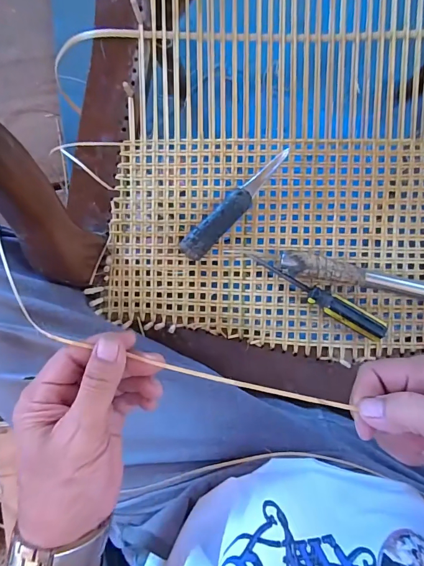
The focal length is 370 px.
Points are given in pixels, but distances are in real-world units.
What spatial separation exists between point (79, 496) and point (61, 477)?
0.056 ft

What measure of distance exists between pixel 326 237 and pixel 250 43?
21.9cm

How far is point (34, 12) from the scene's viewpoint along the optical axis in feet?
2.766

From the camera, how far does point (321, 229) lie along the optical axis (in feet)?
1.299

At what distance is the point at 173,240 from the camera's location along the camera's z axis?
410 mm

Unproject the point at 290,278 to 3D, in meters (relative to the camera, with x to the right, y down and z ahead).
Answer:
(0.084, -0.004, 0.394)

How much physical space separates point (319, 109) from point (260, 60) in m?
0.081

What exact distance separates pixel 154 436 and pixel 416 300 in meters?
0.304

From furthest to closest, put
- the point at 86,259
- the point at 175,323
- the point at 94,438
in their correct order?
the point at 175,323 → the point at 86,259 → the point at 94,438

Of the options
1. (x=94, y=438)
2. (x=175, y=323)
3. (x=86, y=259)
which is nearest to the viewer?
(x=94, y=438)

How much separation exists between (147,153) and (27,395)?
0.273 meters

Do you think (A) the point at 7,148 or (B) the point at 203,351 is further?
(B) the point at 203,351

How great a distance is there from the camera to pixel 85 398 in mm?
239

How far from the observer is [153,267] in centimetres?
41.4

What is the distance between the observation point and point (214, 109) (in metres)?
0.396

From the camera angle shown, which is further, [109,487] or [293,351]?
[293,351]

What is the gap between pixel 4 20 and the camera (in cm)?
80.9

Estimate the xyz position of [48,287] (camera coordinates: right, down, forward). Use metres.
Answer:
(-0.157, 0.004, 0.354)

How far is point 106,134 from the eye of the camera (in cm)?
40.7

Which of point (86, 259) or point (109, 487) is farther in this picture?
point (86, 259)

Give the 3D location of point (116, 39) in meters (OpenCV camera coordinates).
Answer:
(-0.103, -0.262, 0.396)

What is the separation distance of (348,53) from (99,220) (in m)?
0.317

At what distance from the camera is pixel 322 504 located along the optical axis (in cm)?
27.9
